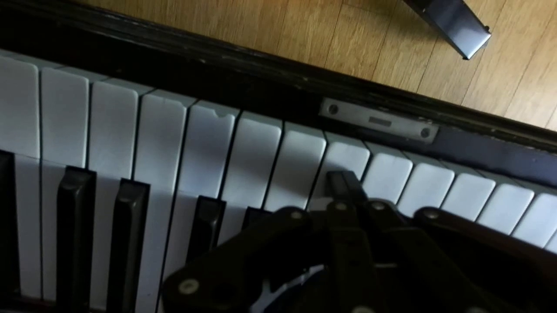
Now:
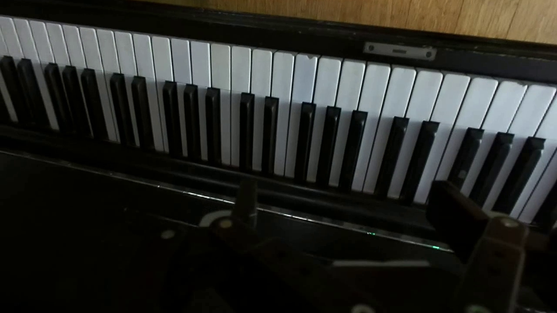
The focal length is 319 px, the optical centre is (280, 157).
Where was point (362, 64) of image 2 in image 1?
[320, 139]
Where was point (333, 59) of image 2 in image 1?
[266, 122]
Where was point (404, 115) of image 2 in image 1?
hidden
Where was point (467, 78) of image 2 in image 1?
[491, 183]
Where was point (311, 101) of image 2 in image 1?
[218, 196]
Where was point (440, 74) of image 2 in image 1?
[450, 173]
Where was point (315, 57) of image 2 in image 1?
[231, 115]
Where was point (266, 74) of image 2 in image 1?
[124, 134]
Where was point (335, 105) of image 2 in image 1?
[263, 206]
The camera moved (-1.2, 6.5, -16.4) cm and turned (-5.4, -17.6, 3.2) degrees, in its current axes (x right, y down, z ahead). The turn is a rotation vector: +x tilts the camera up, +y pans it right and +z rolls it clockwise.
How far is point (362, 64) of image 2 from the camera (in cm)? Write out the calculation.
Match in image 1: (320, 139)
Lens distortion: small
Without the rotation = (320, 139) rotated by (5.4, 17.6, -3.2) degrees = (426, 100)
Parallax in x = 426 − 362 = 64 px
Pixels from centre = 426 − 280 = 146 px
Depth = (focal length × move right − pixels from centre × move ahead) ÷ parallax = (319 × (-1.2) − 146 × (-16.4)) ÷ 64 = (-382.8 − (-2394.4)) ÷ 64 = 2011.6 ÷ 64 = 31.4 cm
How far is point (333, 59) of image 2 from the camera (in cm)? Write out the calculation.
Match in image 1: (266, 122)
Lens distortion: small
Without the rotation = (266, 122) rotated by (5.4, 17.6, -3.2) degrees = (364, 87)
Parallax in x = 364 − 333 = 31 px
Pixels from centre = 364 − 280 = 84 px
Depth = (focal length × move right − pixels from centre × move ahead) ÷ parallax = (319 × (-1.2) − 84 × (-16.4)) ÷ 31 = (-382.8 − (-1377.6)) ÷ 31 = 994.8 ÷ 31 = 32.1 cm
